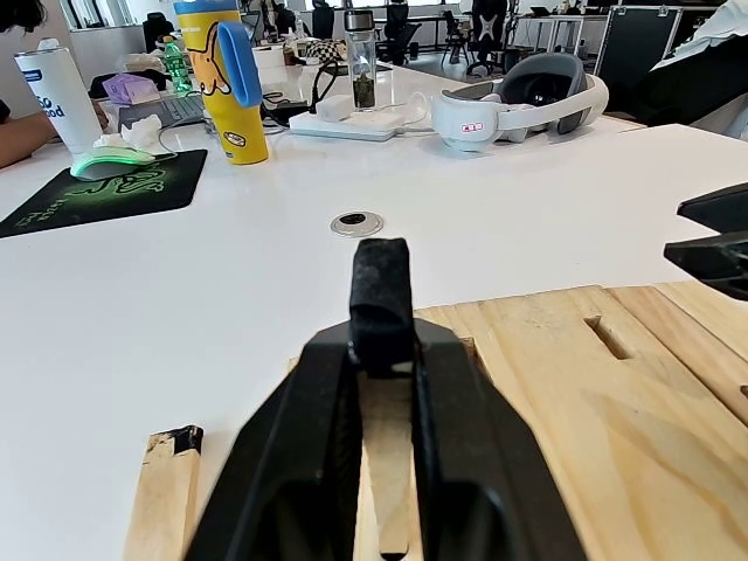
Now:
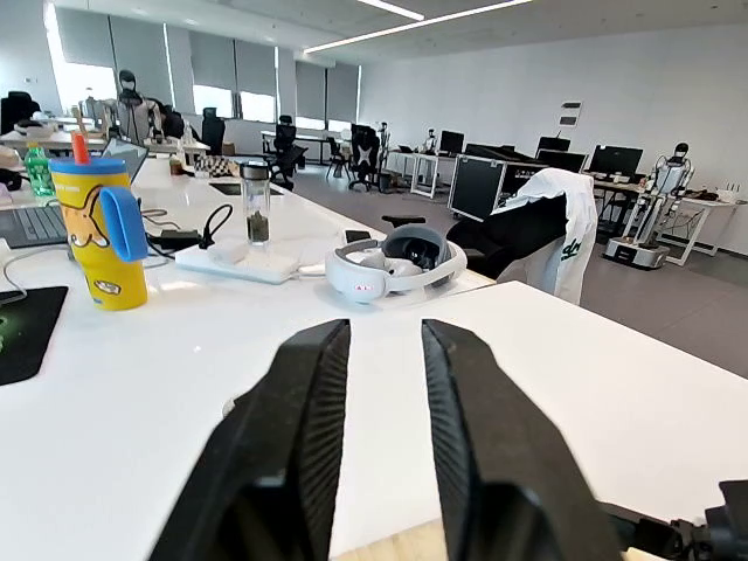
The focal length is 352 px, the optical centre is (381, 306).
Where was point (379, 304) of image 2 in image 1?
[490, 151]
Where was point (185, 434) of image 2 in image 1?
[300, 239]
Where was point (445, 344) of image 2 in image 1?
on the gripper
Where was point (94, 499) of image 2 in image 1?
[232, 272]
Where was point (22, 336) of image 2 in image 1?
[176, 181]
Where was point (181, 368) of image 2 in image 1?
[296, 199]
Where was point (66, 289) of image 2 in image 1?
[206, 151]
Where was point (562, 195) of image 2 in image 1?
out of view
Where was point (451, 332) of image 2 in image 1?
on the gripper
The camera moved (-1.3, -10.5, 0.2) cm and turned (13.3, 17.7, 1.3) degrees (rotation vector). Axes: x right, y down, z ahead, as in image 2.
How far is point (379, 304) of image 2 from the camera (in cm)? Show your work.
Same point in image 1: (490, 151)
Lens distortion: small
Corrected for the turn = (490, 151) rotated by (-13.3, -17.7, -1.3) degrees = (372, 245)
Shift in y = 245 - 304 = -59 px
Pixels from centre = 245 - 306 = -61 px
Depth = (focal length × move down - pixels from centre × move ahead) / shift = (352 × (-10.5) - (-61) × 0.2) / (-59) = (-3696 - (-12.2)) / (-59) = -3683.8 / (-59) = 62.4 cm
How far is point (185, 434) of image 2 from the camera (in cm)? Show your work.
Same point in image 1: (300, 239)
Lens distortion: small
Corrected for the turn = (300, 239) rotated by (-13.3, -17.7, -1.3) degrees = (174, 322)
Shift in y = 322 - 434 = -112 px
Pixels from centre = 322 - 306 = 16 px
Depth = (focal length × move down - pixels from centre × move ahead) / shift = (352 × (-10.5) - 16 × 0.2) / (-112) = (-3696 - 3.2) / (-112) = -3699.2 / (-112) = 33.0 cm
